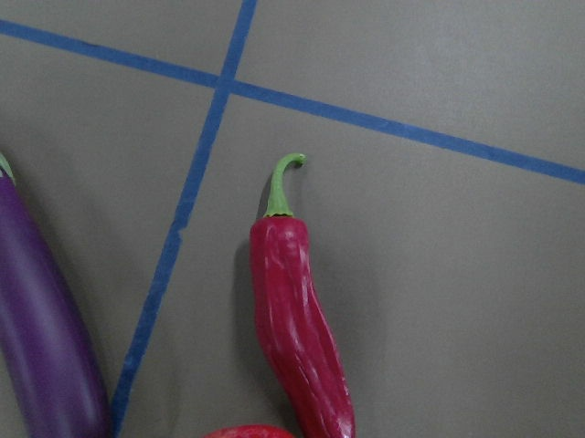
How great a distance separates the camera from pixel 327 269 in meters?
0.262

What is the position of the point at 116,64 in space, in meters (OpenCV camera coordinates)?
(-0.116, -0.101, 0.278)

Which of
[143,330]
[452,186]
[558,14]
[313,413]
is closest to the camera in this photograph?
[313,413]

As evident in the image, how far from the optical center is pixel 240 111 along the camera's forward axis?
10.91 inches

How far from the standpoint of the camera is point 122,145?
0.269 metres

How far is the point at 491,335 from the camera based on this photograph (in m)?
0.260

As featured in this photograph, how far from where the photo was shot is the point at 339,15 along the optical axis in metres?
0.293

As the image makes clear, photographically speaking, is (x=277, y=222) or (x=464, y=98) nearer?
(x=277, y=222)

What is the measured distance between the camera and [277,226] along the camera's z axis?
23.7 centimetres

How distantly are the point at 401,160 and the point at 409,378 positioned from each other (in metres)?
0.136

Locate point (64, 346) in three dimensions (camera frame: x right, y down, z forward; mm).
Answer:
(-115, 65, 212)

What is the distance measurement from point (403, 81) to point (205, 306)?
0.197m

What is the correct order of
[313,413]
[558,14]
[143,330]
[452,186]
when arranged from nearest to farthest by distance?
[313,413] < [143,330] < [452,186] < [558,14]

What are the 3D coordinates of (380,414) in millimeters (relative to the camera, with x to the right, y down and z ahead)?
(52, 116, 248)

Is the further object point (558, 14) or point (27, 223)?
point (558, 14)

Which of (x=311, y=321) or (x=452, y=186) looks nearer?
(x=311, y=321)

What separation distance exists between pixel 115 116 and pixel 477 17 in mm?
258

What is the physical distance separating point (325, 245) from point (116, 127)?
0.505ft

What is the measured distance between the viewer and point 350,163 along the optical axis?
27.5cm

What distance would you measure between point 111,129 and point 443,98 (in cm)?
22.1

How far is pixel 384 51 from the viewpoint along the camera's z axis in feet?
0.951

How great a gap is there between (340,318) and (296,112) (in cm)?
13.6

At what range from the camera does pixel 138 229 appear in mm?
260
